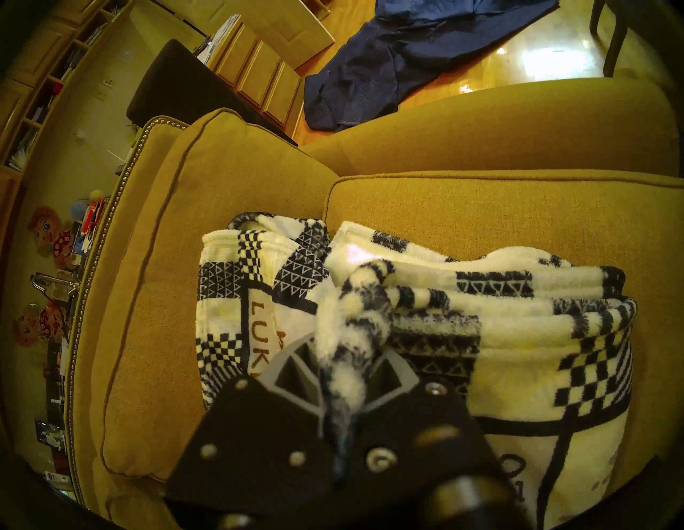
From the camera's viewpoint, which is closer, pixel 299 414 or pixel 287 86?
pixel 299 414

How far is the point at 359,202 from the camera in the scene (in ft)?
1.189

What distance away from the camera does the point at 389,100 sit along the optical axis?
51.50 inches

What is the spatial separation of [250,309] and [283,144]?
0.315 meters

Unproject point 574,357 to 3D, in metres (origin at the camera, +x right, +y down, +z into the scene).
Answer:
(0.139, 0.056, 0.127)

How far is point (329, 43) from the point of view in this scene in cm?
190.3

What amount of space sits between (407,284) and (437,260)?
0.485 feet

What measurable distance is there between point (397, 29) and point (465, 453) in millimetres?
1987

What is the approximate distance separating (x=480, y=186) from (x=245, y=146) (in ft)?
1.160

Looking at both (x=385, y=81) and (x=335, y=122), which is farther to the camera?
(x=335, y=122)

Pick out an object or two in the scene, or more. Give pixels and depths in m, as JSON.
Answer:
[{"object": "dark blue cloth", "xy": [407, 48], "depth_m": 1.233}]

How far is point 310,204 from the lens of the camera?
1.401 feet

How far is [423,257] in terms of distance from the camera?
27.2 centimetres

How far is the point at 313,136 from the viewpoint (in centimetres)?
168.1

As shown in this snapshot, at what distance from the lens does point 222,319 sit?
33.7cm

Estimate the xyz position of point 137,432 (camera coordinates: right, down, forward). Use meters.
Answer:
(-0.286, 0.244, 0.307)

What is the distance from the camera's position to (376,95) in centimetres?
136.9

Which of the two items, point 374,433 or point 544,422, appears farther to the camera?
point 544,422
